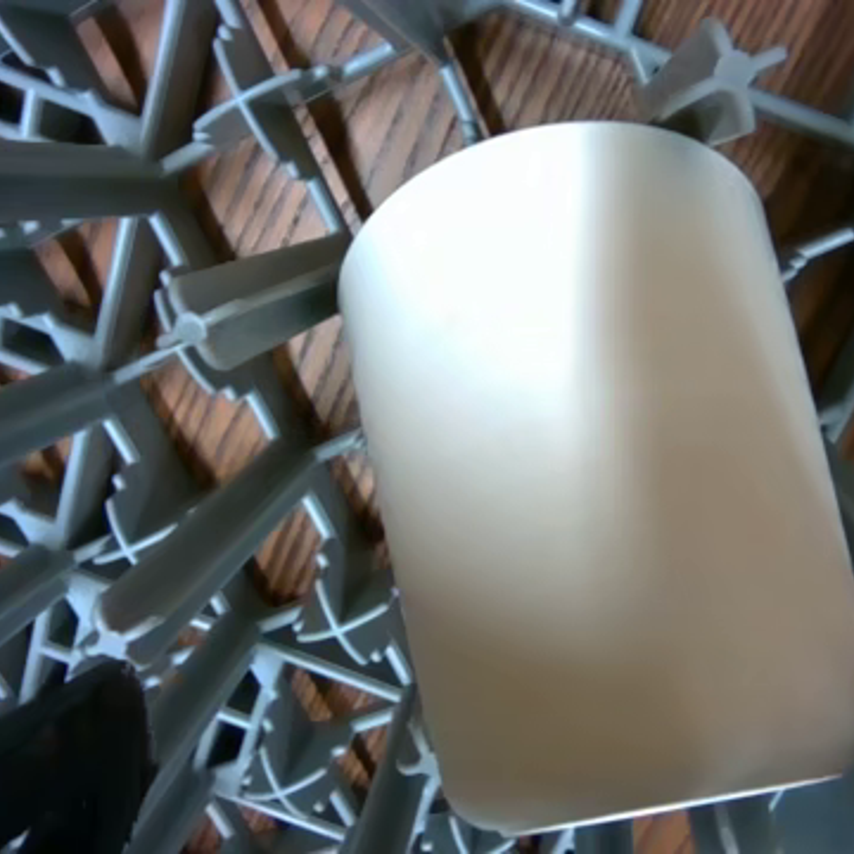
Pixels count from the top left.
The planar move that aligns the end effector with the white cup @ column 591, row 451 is 0.9 cm right and 3.0 cm up.
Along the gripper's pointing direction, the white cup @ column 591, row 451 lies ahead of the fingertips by 1.0 cm.
